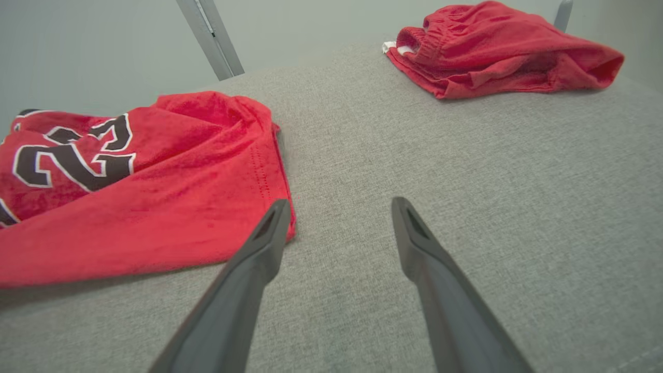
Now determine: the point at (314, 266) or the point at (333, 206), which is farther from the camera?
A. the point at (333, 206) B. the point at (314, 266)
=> A.
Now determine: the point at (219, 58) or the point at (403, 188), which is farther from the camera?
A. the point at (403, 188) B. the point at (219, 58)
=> B.
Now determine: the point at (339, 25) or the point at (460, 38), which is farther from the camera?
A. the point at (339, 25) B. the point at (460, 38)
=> A.
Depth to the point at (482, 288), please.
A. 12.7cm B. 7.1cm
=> A.
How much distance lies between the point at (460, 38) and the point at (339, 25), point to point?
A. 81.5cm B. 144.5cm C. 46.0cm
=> C.
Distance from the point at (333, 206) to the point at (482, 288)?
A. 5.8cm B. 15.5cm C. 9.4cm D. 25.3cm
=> C.
